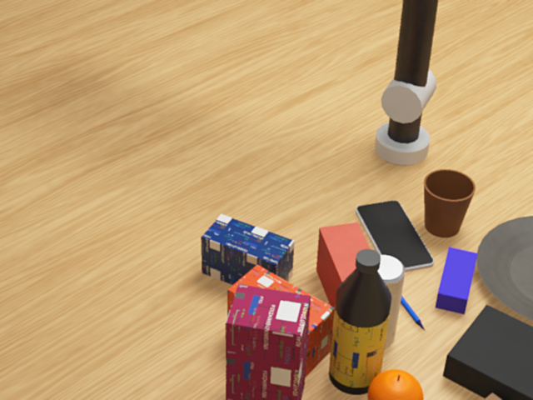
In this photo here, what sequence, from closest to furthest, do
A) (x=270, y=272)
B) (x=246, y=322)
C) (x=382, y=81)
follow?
(x=246, y=322), (x=270, y=272), (x=382, y=81)

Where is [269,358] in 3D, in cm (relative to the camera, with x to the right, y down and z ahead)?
(0.3, 18.9, 115.7)

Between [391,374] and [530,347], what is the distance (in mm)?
205

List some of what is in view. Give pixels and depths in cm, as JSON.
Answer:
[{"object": "block", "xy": [456, 281], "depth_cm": 139.4}, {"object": "bottle", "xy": [360, 326], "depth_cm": 118.7}]

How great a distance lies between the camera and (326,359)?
4.314ft

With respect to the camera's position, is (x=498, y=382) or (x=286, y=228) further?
(x=286, y=228)

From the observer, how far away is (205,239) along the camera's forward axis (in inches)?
54.78

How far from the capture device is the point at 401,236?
4.924ft

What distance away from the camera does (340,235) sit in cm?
138.5

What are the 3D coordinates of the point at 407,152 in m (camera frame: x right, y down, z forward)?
(0.237, -0.080, 1.631)

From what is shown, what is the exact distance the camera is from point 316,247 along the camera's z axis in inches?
58.64

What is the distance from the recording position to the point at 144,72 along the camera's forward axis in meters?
1.865

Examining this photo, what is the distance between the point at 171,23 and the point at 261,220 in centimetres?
64.7

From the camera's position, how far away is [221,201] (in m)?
1.570

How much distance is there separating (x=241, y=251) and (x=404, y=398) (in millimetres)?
321

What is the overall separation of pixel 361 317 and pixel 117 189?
1.859 ft

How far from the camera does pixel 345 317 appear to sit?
3.906ft

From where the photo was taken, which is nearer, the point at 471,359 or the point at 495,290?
the point at 471,359
